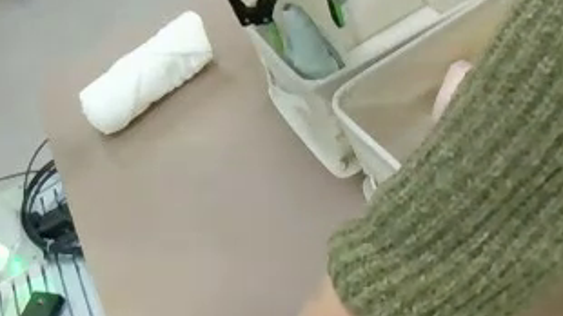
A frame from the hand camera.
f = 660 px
Give me the width of the white roll at (178, 51), please. (Unit: m) Round it. Answer: 0.08 m
please estimate depth for the white roll at (178, 51)
(Unit: m) Round it. Answer: 0.95 m
If you measured the white roll at (178, 51) with a tape, what would you get along its longest side in m? Round it. Answer: 0.21 m
